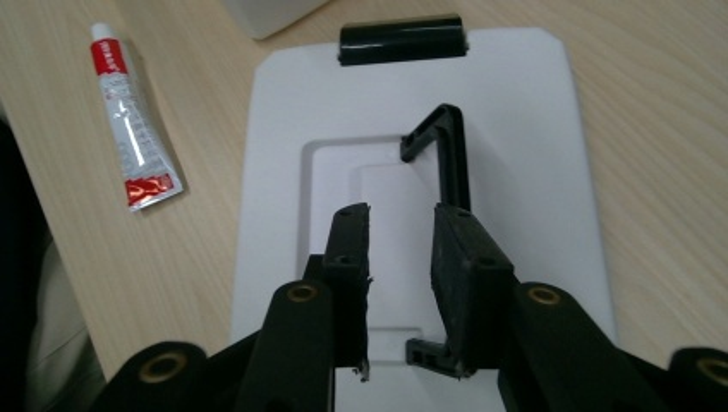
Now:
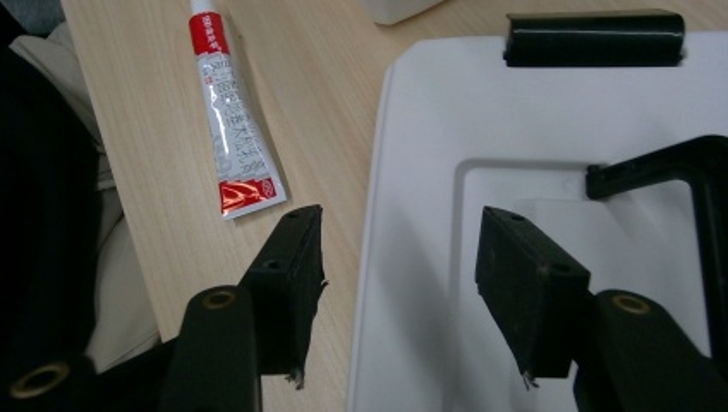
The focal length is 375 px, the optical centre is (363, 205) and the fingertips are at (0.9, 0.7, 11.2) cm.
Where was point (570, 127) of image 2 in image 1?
[388, 109]
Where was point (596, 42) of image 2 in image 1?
[402, 42]
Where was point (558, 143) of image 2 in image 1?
[379, 121]
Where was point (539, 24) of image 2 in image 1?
[361, 32]
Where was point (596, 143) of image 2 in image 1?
[405, 118]
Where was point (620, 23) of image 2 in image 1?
[418, 26]
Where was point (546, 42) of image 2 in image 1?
[366, 44]
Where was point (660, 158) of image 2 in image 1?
[426, 125]
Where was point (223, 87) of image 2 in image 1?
[122, 101]
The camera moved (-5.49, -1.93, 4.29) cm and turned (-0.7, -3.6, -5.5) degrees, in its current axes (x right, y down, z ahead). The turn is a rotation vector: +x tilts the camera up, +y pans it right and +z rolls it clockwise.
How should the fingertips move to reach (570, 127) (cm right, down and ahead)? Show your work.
Match in image 1: (388, 109)
Lens distortion: small
Without the rotation = (388, 109) rotated by (0.7, 3.6, 5.5) degrees = (421, 107)
Disparity in x = 421 - 570 = -149 px
Pixels from centre = 421 - 363 = 58 px
Depth = (focal length * move right - pixels from centre * move ahead) / disparity = (375 * (-5.49) - 58 * 4.29) / (-149) = (-2058.75 - 248.82) / (-149) = -2307.57 / (-149) = 15.5 cm
Right of the camera = (x - centre x) * depth / focal length = (570 - 363) * 15.5 / 375 = 8.6 cm
Down from the camera = (y - centre y) * depth / focal length = (127 - 205) * 15.5 / 375 = -3.2 cm
Offset = (right, down, depth) - fingertips = (8.6, -3.2, 15.5) - (0.9, 0.7, 11.2) = (7.7, -3.9, 4.3) cm
If I closed now, would that point be between the fingertips? no
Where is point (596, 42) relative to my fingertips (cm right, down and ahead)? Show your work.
Match in image 1: (402, 42)
Lens distortion: small
Without the rotation = (402, 42) rotated by (0.7, 3.6, 5.5) degrees = (442, 41)
Disparity in x = 442 - 596 = -154 px
Pixels from centre = 442 - 363 = 79 px
Depth = (focal length * move right - pixels from centre * move ahead) / disparity = (375 * (-5.49) - 79 * 4.29) / (-154) = (-2058.75 - 338.91) / (-154) = -2397.66 / (-154) = 15.6 cm
Right of the camera ≈ 9.8 cm
Down from the camera ≈ -6.9 cm
Offset = (right, down, depth) - fingertips = (9.8, -6.9, 15.6) - (0.9, 0.7, 11.2) = (8.9, -7.6, 4.4) cm
If I closed now, would that point be between the fingertips? no
